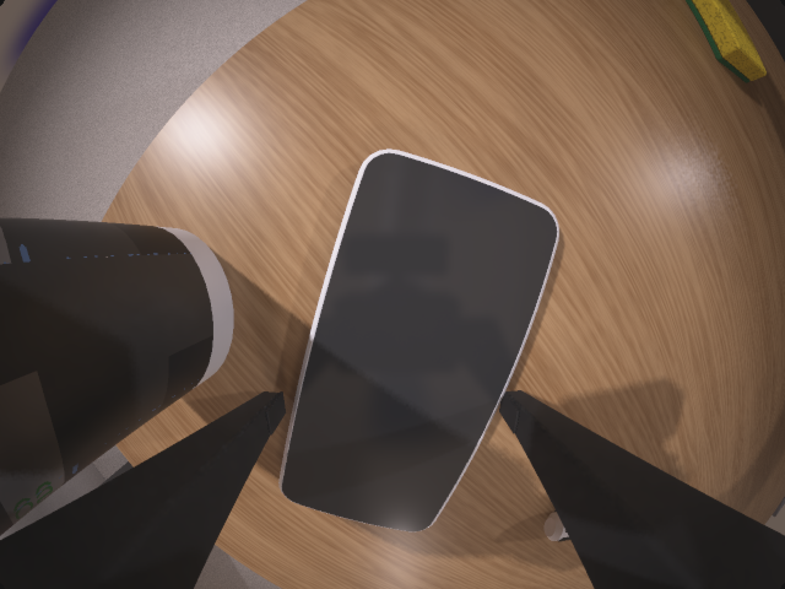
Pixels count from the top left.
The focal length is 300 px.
Find how much the phone is above or below the end effector axis, per the wrist camera.
[A] down by 1.1 in [B] up by 1.1 in
B
How much more must the gripper move forward for its fingers to be level with the spot at column 597, row 58?
0.2 in
In this image, is the spot at column 294, row 74 less than 9.1 in from the tips of the fingers?
[A] Yes [B] No
A
How far left or right, up or down, and forward or back must the fingertips move to reach the spot at column 346, row 124?
[A] left by 0.7 in; up by 4.0 in; forward by 0.2 in [B] left by 0.7 in; down by 4.0 in; forward by 0.2 in
A
Operator check: the spot at column 597, row 58 left or right of TCP?
[A] left [B] right
B
Find the left/right offset of the phone relative to the tips of the gripper.
Right by 0.3 in
What's the z-distance of the phone from the camera?
[A] 2.3 in [B] 1.4 in [C] 6.4 in [D] 3.9 in
D
